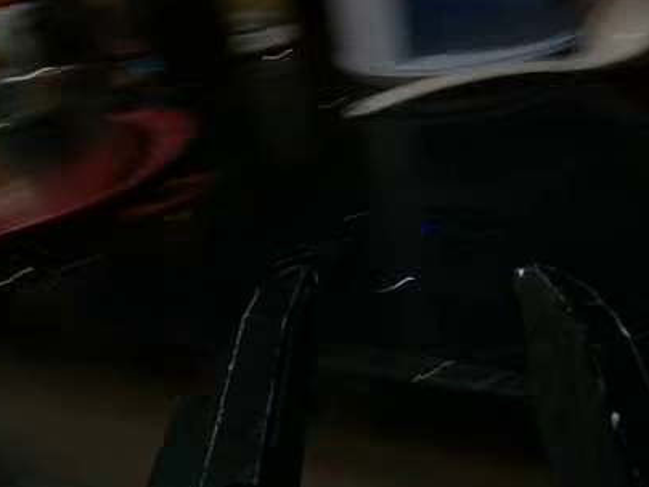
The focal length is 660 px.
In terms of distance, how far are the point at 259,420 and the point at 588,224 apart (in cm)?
28.2

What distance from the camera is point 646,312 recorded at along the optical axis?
0.252 m

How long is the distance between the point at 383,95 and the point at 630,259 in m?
0.307

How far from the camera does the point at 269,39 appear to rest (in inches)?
31.46

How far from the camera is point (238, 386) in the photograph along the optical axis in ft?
0.249

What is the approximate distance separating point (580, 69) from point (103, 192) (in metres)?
0.375

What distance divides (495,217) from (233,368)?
28.1cm

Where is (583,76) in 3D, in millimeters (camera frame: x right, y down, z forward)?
(206, -133, 498)

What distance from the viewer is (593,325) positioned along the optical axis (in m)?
0.082

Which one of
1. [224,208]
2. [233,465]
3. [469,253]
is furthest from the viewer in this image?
[224,208]

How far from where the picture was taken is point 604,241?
0.299 metres

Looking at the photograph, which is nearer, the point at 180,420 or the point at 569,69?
the point at 180,420

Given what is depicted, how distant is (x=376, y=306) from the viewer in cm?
29.8

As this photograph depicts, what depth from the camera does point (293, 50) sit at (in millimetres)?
772

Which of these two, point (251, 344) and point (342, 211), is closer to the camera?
point (251, 344)

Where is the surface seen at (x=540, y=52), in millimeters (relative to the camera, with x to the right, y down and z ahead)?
(184, -163, 539)

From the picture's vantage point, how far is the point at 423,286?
30.2 cm

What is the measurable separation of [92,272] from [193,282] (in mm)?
72

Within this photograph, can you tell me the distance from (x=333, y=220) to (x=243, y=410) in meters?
0.304

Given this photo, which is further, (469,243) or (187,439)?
(469,243)

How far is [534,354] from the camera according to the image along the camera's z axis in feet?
0.328

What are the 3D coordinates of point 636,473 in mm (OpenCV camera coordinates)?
(32, 23, 65)

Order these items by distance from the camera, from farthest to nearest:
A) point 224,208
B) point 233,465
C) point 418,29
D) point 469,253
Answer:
point 418,29 → point 224,208 → point 469,253 → point 233,465
